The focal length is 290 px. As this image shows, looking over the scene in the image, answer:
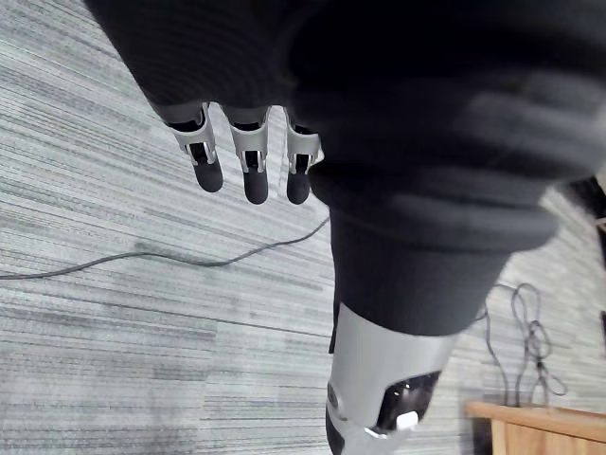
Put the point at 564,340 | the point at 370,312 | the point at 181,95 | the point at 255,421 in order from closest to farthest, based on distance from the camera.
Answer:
the point at 370,312
the point at 181,95
the point at 255,421
the point at 564,340

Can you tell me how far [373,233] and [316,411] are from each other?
2.254ft

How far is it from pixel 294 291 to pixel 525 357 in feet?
3.666

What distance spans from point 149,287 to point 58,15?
543mm

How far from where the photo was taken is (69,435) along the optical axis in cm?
41.8

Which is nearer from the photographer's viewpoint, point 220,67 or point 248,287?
point 220,67

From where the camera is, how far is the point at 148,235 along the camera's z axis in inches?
20.96

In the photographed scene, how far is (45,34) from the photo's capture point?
51.6 centimetres

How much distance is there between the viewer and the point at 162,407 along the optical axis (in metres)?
0.485

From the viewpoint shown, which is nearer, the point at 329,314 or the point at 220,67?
the point at 220,67

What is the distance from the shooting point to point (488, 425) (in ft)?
3.096

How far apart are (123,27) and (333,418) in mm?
114

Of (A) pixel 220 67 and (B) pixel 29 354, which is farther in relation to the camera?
(B) pixel 29 354

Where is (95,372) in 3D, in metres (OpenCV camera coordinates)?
(-0.337, 0.215, 0.451)

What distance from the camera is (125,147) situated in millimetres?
544

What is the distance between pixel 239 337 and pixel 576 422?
0.921m

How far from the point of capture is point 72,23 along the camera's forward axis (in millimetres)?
544

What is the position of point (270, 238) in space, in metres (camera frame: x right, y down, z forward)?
(-0.093, 0.007, 0.670)

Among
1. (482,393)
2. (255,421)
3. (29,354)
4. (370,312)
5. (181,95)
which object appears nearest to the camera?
(370,312)

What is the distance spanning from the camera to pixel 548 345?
1319 mm

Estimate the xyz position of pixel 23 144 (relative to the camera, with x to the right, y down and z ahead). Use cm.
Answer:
(-46.7, -14.8, 46.5)

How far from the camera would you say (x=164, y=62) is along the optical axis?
0.237ft

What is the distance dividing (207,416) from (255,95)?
594mm
